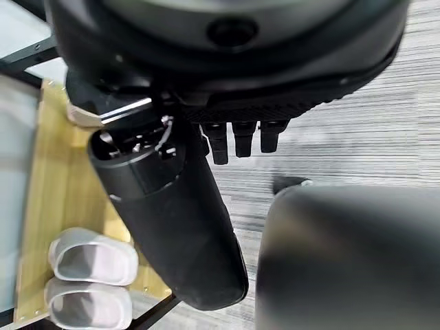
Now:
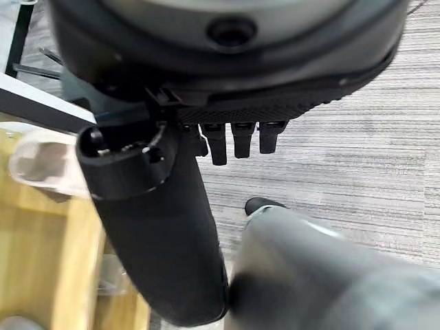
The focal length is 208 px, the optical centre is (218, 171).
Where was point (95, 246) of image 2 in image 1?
hidden
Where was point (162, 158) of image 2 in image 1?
on the gripper
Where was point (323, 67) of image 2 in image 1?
on the gripper
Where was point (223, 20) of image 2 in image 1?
on the gripper
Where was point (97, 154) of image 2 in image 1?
on the gripper
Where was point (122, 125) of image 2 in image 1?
on the gripper
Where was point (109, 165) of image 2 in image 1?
on the gripper
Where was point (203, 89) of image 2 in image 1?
on the gripper
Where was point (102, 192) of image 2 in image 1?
on the gripper
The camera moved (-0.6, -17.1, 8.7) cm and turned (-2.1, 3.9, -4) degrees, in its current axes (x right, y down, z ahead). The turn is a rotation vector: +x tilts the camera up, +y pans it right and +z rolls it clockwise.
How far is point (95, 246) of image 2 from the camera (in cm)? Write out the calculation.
Same point in image 1: hidden, so can't triangulate
Depth ≈ 33.7 cm
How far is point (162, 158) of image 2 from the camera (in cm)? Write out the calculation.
Same point in image 1: it moves with the camera, so can't triangulate
Depth ≈ 5.5 cm
